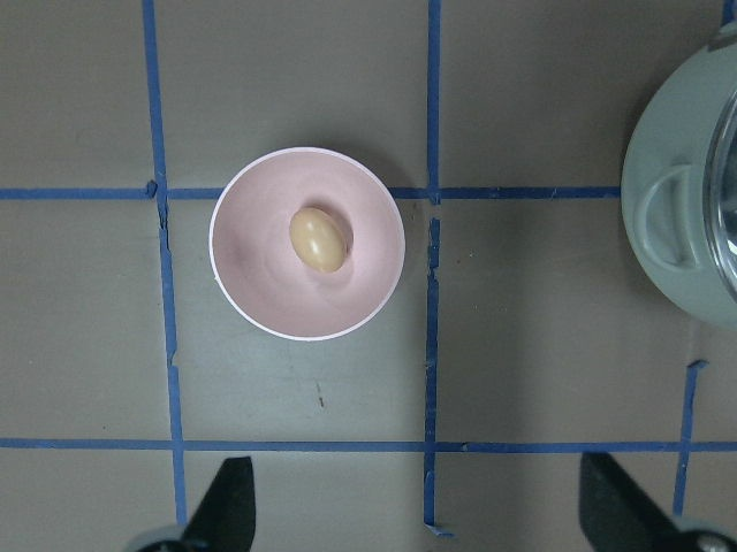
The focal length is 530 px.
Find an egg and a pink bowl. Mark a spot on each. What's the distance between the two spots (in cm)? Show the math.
Egg: pixel (318, 240), depth ≈ 43.2 cm
Pink bowl: pixel (290, 299), depth ≈ 46.2 cm
Offset across the image ≈ 5.6 cm
Depth offset = 46.2 - 43.2 = 3.0 cm
Straight-line distance = √(offset across the image² + depth offset²) = √(5.6² + 3.0²) = 6.4 cm
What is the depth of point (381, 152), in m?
0.461
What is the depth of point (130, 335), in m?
0.493
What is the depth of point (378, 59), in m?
0.447
